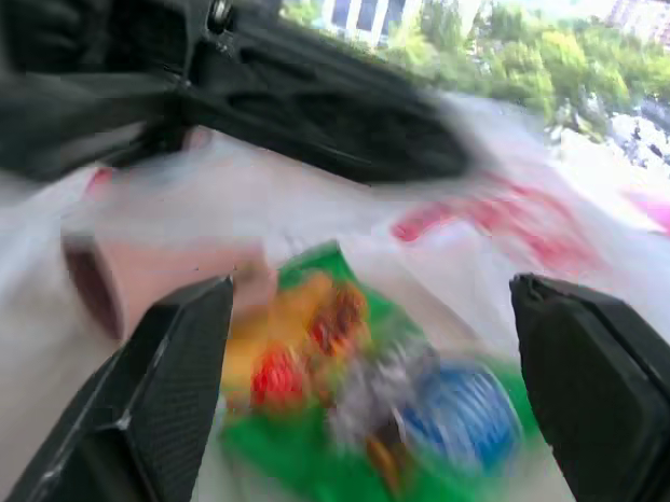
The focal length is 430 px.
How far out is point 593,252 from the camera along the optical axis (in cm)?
28.5

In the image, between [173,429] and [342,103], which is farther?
[342,103]

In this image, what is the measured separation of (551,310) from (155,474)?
75 millimetres

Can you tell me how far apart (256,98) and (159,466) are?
0.080m

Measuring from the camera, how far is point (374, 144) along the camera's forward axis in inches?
3.90

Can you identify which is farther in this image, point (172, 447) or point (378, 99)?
point (378, 99)

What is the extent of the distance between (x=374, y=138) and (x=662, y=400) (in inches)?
2.81

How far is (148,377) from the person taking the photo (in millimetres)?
62

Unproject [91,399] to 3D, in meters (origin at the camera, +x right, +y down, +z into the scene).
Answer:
(-0.035, 0.021, 0.060)

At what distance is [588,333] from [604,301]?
0.011 m

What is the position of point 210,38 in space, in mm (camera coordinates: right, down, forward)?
(-29, -50, 99)

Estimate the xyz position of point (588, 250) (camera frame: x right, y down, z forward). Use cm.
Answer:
(17.1, 0.0, 28.6)

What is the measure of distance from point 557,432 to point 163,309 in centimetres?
7.6

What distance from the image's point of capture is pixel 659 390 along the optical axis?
61 mm

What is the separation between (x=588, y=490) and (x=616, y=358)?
24 mm

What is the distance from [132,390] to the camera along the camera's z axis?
6.0 cm

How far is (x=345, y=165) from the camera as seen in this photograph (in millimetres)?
103

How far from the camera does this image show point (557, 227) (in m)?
0.300

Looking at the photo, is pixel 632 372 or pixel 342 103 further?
pixel 342 103

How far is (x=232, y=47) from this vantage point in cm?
10.1

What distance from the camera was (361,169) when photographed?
4.05 inches
